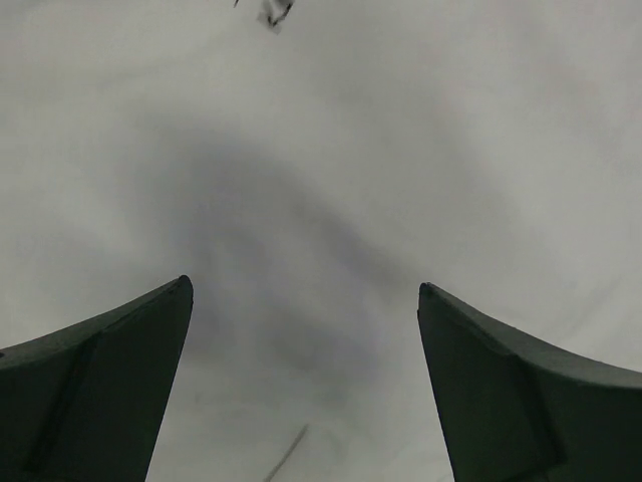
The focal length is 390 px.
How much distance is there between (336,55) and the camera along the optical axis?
0.185m

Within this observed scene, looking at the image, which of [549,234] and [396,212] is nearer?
[396,212]

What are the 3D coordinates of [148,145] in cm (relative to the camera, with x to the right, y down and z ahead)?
(-7.6, -4.4, 17.4)

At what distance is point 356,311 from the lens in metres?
0.227

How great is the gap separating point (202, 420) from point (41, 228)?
0.424 ft

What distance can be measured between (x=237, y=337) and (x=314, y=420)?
77 millimetres

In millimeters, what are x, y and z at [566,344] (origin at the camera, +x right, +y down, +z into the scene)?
(180, 74, 283)

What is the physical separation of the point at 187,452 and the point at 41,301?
11.5 cm

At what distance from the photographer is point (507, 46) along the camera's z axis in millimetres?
207

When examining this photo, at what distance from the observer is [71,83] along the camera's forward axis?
16.0 centimetres

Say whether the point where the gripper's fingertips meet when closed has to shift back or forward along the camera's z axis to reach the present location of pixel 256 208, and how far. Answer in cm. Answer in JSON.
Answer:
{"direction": "forward", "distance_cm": 4.5}

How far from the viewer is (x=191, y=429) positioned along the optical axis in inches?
8.62

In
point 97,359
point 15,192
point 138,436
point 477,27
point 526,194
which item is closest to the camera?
point 97,359

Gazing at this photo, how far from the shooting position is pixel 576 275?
0.266 m

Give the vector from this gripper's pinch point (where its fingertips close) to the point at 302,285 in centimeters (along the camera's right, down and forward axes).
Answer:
(-0.3, 0.5, 6.4)

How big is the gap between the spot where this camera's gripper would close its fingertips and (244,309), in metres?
0.070

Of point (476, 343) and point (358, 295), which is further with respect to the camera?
point (358, 295)

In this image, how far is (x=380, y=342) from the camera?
0.779 feet

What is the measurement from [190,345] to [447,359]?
140 millimetres

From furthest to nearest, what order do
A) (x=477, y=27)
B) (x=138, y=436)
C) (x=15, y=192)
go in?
(x=477, y=27)
(x=15, y=192)
(x=138, y=436)

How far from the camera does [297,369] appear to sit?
0.227 metres

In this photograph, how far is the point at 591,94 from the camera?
23.0 centimetres

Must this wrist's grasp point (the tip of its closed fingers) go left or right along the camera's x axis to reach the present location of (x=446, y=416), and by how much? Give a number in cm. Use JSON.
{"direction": "right", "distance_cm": 4.4}

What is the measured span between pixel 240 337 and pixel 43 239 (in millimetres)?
103

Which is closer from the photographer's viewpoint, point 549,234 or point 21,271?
point 21,271

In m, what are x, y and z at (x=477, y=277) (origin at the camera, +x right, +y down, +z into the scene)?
(0.099, 0.021, 0.244)

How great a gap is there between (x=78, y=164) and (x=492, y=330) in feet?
0.568
